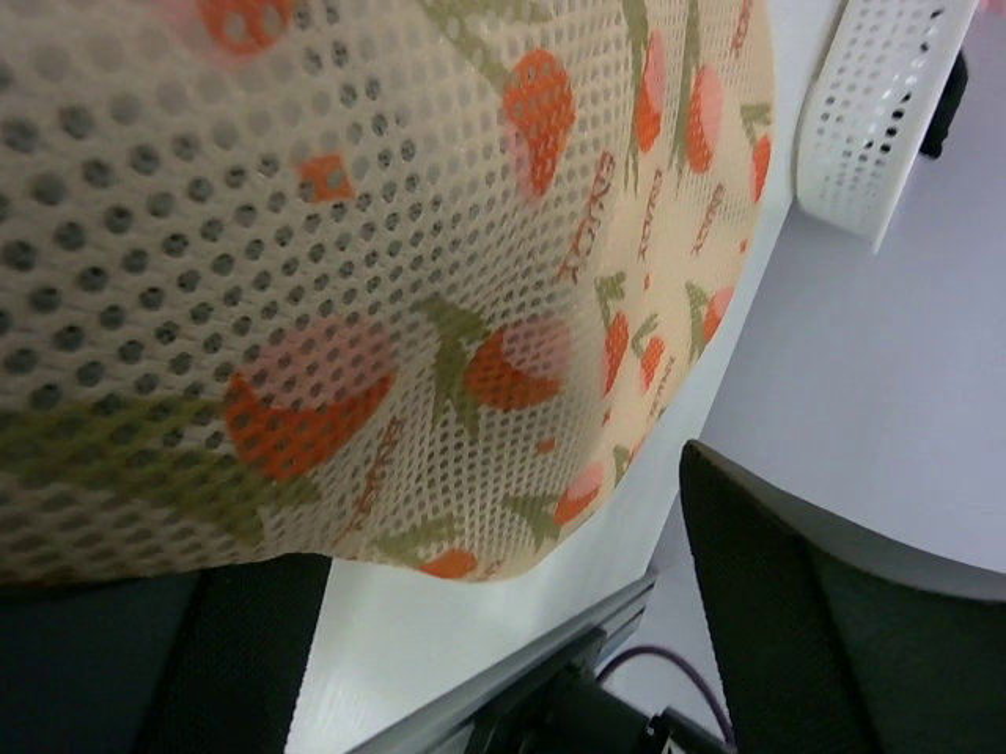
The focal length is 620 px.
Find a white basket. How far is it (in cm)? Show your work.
Position in the image: (877, 87)
Endpoints: (816, 80), (927, 125)
Size in pixels = √((927 − 816)² + (125 − 80)²) = 120 px
Physical size ≈ 8.7 cm
Depth = focal length × physical size / size in pixels = 620 × 8.7 / 120 = 45.0 cm
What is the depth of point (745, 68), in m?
0.17
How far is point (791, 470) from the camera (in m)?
0.62
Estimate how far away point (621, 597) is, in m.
0.53
